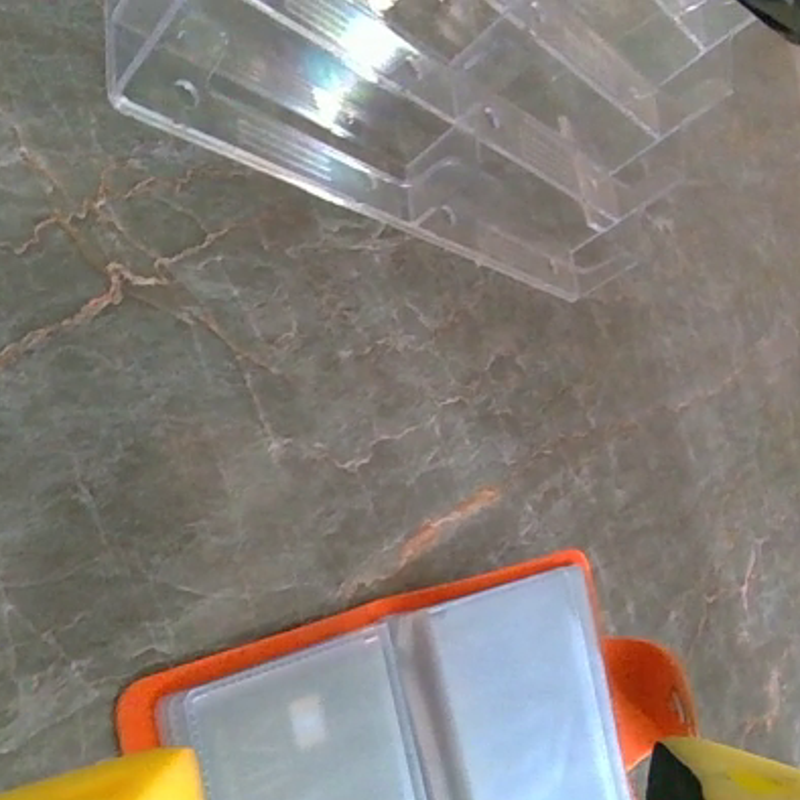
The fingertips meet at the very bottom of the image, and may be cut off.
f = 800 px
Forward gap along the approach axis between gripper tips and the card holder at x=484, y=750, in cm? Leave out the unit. 9.2
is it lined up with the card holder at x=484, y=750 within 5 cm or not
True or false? false
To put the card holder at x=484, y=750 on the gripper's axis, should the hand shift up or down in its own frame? down
